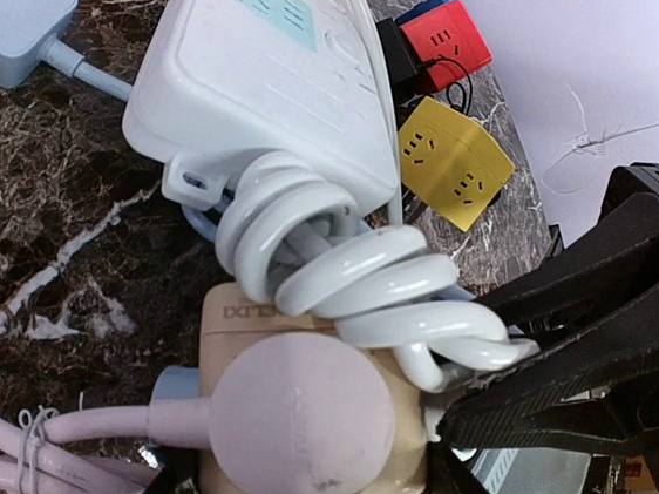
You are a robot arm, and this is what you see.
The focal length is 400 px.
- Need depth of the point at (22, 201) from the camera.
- approx. 119 mm
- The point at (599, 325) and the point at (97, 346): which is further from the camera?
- the point at (97, 346)
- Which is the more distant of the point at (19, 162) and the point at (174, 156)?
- the point at (19, 162)
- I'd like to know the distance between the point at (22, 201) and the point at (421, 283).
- approx. 140 mm
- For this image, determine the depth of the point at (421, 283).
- approx. 77 mm
